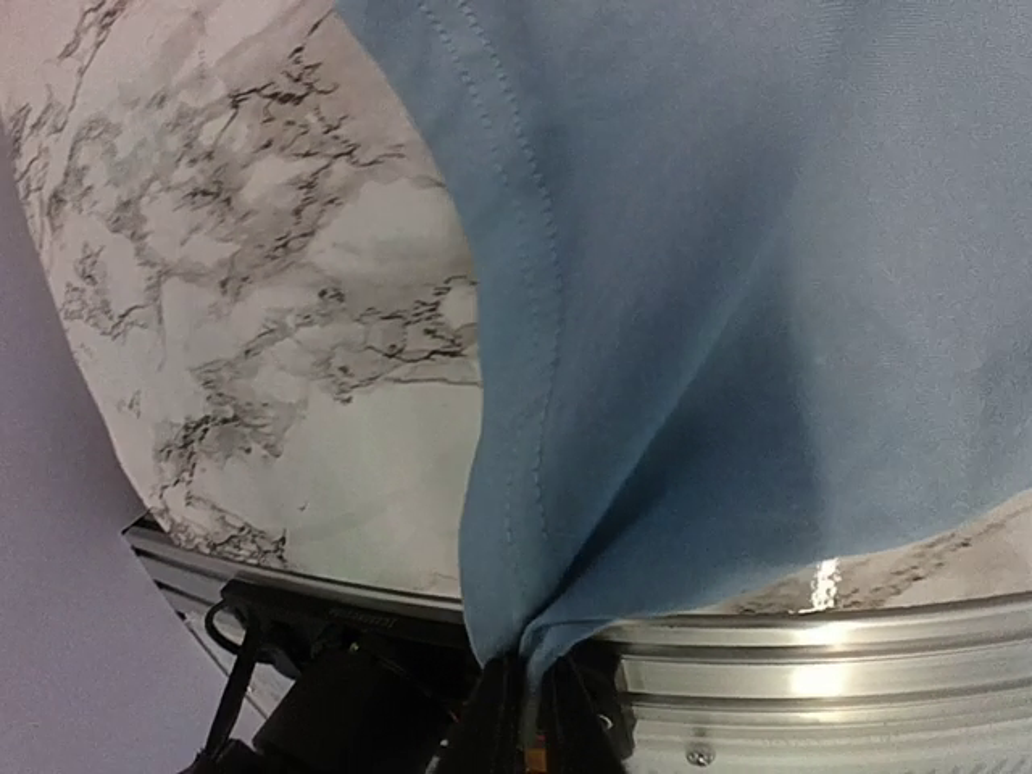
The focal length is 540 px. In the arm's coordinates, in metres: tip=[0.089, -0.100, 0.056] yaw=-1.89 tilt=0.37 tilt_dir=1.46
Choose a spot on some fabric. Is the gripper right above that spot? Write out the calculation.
Fabric: pixel (747, 216)
Spot straight below the gripper: (578, 572)
Gap right in the picture: about 0.024 m
Gap up in the picture: about 0.076 m
Picture right, in the arm's axes = (cos(yaw), sin(yaw)) = (cos(-1.89), sin(-1.89)) = (-0.314, -0.949)
Picture up, in the arm's axes = (-sin(yaw), cos(yaw)) = (0.949, -0.314)
Move = gap right * picture right + gap up * picture up = 0.024 * (-0.314, -0.949) + 0.076 * (0.949, -0.314) = (0.065, -0.047) m
Target = tip + move = (0.089, -0.100) + (0.065, -0.047) = (0.154, -0.147) m
Distance to move = sqrt(0.065^2 + (-0.047)^2) = 0.080 m
Lined up (within 0.02 m)? 0.080 >= 0.02, so no
